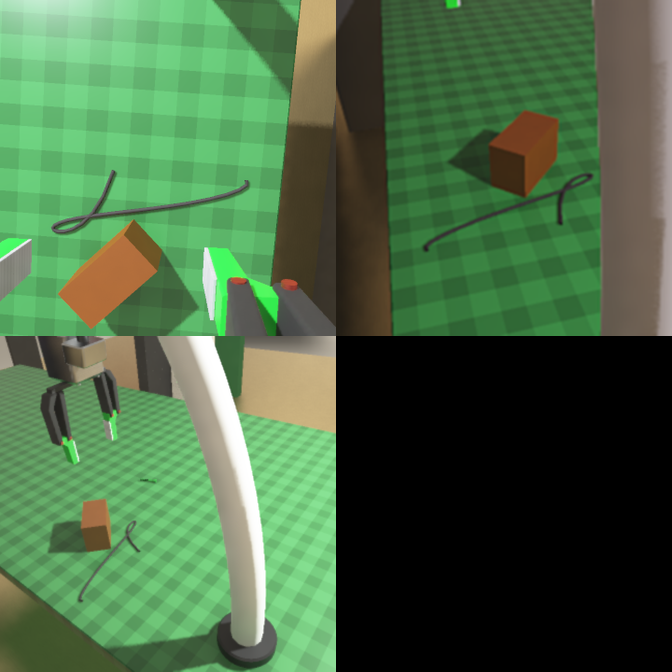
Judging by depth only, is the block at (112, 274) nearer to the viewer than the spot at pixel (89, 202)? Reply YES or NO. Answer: YES
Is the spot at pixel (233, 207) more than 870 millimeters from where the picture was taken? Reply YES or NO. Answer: NO
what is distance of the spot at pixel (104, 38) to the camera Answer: 389 millimeters
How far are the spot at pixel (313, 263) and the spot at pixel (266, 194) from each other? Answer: 893 millimeters
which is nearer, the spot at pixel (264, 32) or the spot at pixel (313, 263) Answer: the spot at pixel (264, 32)
